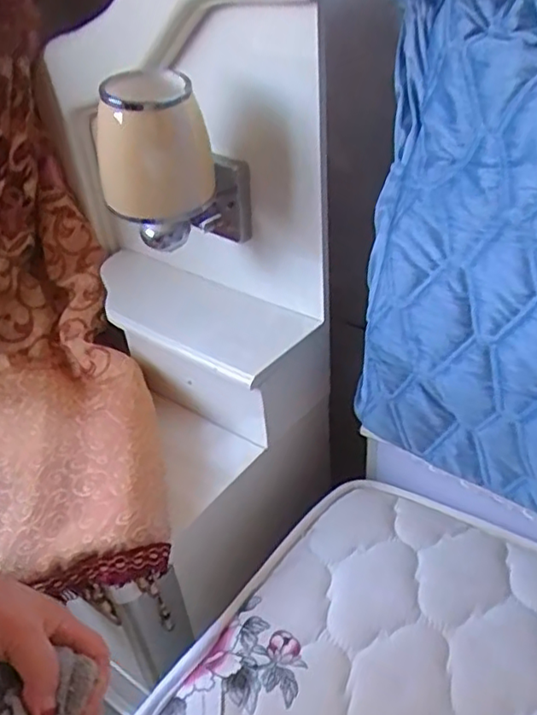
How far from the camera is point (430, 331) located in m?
0.654

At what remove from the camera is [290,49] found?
0.599 meters

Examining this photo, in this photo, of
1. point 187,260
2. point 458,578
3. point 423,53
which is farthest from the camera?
point 187,260

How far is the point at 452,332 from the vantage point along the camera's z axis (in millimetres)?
641

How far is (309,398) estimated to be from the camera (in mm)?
863

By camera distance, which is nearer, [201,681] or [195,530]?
[201,681]

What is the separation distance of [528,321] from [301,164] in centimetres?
28.0

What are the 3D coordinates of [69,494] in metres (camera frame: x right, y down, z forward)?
(-0.212, 0.146, 0.660)

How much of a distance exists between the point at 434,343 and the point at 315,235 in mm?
179

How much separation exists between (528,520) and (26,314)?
2.454 ft

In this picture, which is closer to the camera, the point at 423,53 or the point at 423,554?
the point at 423,53

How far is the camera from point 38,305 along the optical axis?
959mm

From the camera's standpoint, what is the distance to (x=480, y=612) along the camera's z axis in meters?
0.663

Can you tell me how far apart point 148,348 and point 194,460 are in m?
0.183

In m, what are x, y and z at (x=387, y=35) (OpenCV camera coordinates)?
(0.117, -0.318, 0.617)

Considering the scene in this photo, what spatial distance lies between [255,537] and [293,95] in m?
0.622

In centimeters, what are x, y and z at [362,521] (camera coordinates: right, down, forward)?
(11.7, 20.5, 76.7)

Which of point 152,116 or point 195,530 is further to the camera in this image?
point 195,530

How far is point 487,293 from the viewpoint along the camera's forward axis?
2.009 ft

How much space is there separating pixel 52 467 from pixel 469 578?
1.567 feet

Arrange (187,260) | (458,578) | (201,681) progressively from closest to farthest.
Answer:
(201,681) → (458,578) → (187,260)

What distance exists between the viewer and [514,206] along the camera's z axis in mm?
557

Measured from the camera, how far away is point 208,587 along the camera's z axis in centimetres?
93.9
